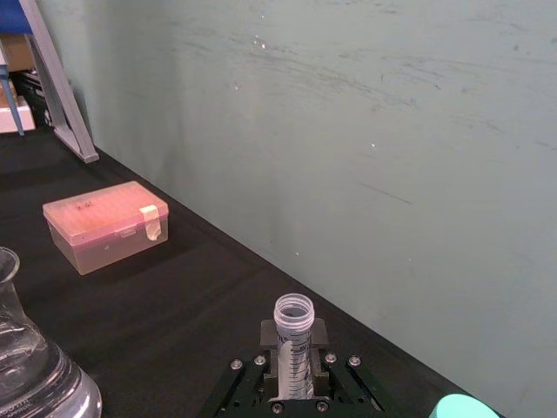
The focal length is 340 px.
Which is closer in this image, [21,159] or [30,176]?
[30,176]

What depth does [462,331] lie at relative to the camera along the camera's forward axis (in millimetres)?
674

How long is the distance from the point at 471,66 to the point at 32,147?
0.761 metres

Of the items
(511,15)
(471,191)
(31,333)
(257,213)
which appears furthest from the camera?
(257,213)

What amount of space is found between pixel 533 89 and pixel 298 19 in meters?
0.426

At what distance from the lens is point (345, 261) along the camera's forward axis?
80.8 cm

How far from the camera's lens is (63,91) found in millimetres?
547

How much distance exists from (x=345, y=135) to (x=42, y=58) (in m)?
0.533

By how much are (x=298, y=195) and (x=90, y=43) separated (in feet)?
3.323

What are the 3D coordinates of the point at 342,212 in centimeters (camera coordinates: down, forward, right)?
(0.7, 76.4, 14.5)

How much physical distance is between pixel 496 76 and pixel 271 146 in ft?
1.565

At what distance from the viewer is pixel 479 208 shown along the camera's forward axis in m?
0.572

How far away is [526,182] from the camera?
51.6 centimetres

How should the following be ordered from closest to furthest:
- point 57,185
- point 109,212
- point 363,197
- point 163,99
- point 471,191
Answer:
point 109,212 → point 57,185 → point 471,191 → point 363,197 → point 163,99

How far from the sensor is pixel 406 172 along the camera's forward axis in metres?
0.637

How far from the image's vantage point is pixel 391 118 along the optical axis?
2.033 ft

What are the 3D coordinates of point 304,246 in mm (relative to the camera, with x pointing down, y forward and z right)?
(96, 880, 69)

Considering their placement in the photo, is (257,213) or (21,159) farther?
(257,213)

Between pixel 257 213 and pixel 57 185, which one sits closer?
pixel 57 185

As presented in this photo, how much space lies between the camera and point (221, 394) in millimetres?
116

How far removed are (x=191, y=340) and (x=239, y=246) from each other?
152 millimetres

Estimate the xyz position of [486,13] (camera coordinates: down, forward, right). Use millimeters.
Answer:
(-276, 478, 295)

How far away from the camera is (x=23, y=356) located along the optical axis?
0.189 meters
